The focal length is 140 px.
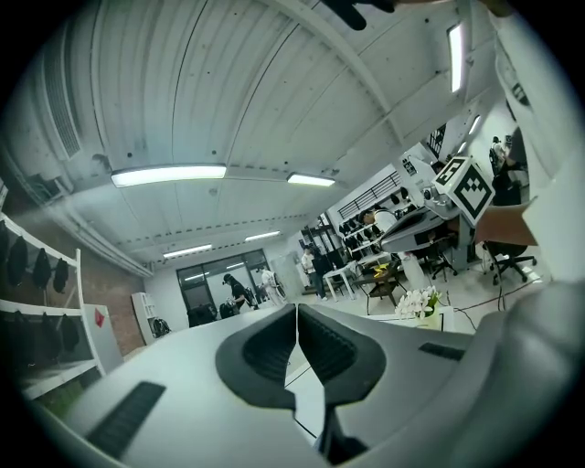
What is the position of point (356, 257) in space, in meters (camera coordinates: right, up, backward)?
(1.773, -0.614, -3.751)

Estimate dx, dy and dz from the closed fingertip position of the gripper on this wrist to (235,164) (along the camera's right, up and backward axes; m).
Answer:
(-0.896, 1.125, -1.720)

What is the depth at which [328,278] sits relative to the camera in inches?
135.35

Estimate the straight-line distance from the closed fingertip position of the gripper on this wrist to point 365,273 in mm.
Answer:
2486

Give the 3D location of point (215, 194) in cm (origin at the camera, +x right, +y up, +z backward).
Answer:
(-143.1, 75.0, -222.7)

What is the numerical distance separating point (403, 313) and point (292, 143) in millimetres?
2307

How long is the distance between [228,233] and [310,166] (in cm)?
275.9

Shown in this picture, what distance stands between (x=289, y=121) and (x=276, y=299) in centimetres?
400.6

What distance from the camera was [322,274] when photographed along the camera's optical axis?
134.11 inches

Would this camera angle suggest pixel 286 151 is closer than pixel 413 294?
No

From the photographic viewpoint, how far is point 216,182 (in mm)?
1984

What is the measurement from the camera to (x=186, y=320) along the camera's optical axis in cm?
318.4

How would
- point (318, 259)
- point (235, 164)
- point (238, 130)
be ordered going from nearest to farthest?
point (238, 130) → point (235, 164) → point (318, 259)

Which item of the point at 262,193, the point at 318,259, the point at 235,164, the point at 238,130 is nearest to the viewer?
the point at 238,130

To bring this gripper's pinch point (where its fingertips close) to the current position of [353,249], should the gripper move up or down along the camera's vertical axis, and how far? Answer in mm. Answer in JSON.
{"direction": "down", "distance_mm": 312}

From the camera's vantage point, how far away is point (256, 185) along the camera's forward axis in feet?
8.23

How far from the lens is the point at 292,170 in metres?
2.52

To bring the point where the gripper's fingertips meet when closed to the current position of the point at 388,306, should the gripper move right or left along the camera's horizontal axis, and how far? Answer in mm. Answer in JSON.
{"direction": "right", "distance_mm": 1586}

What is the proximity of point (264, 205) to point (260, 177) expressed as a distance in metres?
1.35

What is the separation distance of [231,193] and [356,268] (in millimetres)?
3398

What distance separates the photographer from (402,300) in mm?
460

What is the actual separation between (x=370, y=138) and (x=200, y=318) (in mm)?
5312

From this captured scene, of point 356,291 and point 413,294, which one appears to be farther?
point 356,291

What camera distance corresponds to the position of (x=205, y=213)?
102.04 inches

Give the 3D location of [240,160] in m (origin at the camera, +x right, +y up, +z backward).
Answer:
(-0.796, 1.113, -1.810)

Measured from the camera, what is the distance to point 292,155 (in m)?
2.15
